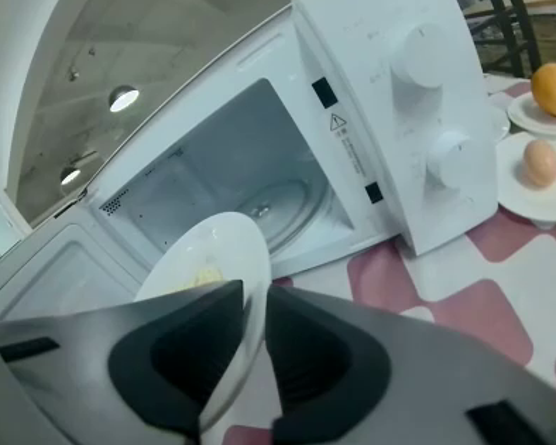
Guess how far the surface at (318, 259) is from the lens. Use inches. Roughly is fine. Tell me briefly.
Somewhere near 10 inches.

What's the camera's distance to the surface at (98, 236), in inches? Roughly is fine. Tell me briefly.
It's roughly 9 inches from the lens.

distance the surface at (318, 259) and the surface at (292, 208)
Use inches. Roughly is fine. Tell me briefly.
4 inches

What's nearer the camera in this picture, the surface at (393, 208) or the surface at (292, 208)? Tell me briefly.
The surface at (393, 208), by the look of it.

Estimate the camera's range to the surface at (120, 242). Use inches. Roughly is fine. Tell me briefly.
10 inches.

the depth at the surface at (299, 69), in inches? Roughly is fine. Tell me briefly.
About 5 inches.

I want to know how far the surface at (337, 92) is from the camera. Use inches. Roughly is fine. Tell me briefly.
I'd estimate 5 inches.

